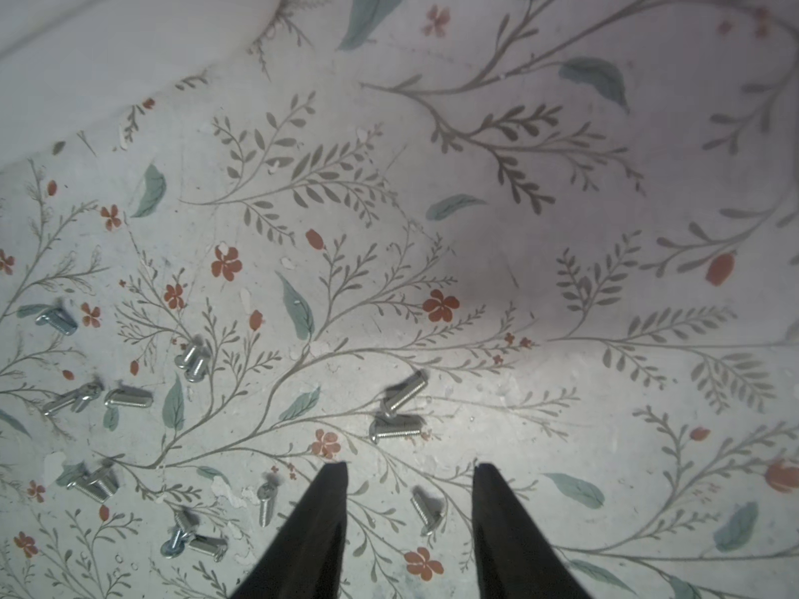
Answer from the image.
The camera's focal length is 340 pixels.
**Could you tell me the side and height adjustment to line the gripper up with the pin-like screw at (x=429, y=518)?
(A) 10 millimeters right, 74 millimeters up
(B) 10 millimeters right, 74 millimeters down**
B

**Along the line the hand is pointing, how far ahead of the fingertips does the pin-like screw at (x=429, y=518) lie?
(A) 58 millimeters
(B) 23 millimeters
(C) 36 millimeters**
C

